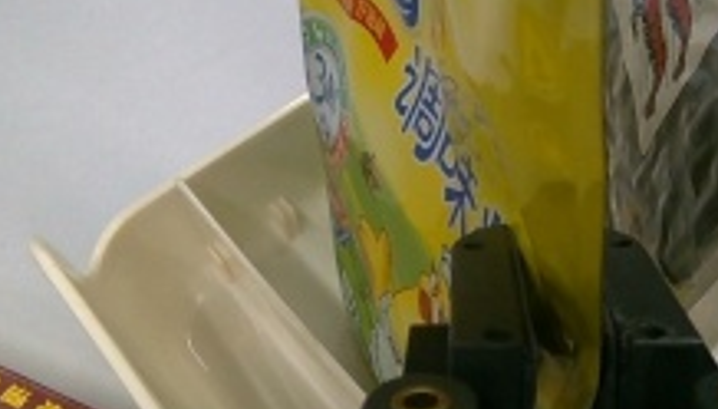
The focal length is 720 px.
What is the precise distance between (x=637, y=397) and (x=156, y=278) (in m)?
0.179

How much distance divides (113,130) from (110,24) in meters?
0.057

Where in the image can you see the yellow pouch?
(475, 100)

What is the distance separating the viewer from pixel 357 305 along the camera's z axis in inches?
7.65

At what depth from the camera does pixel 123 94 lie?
31.0cm

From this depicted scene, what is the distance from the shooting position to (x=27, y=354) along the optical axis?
0.832 feet

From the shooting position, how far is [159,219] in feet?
0.727

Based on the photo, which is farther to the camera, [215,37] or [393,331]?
[215,37]

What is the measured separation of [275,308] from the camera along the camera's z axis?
0.796 ft

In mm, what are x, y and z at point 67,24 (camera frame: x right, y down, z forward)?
(-121, -76, 330)

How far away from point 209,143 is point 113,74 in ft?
0.180

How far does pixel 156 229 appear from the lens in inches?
8.73

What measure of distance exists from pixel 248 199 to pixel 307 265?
0.104 ft

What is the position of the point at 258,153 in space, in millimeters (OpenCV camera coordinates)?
(-30, -16, 233)

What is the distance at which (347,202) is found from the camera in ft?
0.591

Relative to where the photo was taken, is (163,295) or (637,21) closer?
(637,21)

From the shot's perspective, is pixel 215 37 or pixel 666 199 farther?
pixel 215 37

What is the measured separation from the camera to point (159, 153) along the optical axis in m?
0.294
